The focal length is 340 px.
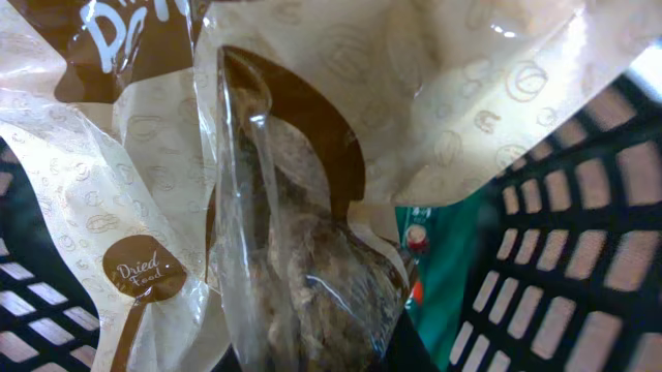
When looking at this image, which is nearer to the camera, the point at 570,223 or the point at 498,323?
the point at 570,223

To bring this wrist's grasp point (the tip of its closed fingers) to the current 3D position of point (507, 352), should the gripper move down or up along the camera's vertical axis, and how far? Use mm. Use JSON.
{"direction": "down", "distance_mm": 45}

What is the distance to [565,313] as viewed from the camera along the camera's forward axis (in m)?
0.135

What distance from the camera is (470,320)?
7.98 inches

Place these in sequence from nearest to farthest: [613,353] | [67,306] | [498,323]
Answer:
[613,353] → [498,323] → [67,306]

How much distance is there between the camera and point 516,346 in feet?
0.503

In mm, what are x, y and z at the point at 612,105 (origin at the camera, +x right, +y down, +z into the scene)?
(107, -30, 124)

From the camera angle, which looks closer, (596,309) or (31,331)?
(596,309)

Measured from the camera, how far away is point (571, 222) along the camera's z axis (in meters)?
0.155

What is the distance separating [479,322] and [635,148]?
0.397 feet

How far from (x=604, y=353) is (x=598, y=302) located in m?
0.019

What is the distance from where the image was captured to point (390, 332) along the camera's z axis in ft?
0.208

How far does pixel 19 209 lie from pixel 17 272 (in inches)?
2.25

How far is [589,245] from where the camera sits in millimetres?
139

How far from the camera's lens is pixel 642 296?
4.24 inches

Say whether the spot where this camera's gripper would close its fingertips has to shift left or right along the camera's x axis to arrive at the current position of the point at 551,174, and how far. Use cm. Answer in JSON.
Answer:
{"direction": "right", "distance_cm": 11.3}

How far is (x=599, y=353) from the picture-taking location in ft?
0.368

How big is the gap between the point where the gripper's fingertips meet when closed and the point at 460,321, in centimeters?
15.5

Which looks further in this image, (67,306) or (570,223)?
(67,306)

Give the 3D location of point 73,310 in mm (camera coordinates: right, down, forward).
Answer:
(-185, 91, 242)

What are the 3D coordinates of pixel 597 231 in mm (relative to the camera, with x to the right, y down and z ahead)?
(111, 20, 137)

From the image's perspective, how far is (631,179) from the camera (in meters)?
0.123

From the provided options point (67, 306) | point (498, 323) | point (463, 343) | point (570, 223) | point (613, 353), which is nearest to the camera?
point (613, 353)

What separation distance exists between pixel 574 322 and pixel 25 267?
356 millimetres

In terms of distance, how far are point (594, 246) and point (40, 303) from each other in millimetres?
333

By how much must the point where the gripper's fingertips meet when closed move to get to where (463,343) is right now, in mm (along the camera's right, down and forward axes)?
(81, 60, 104)
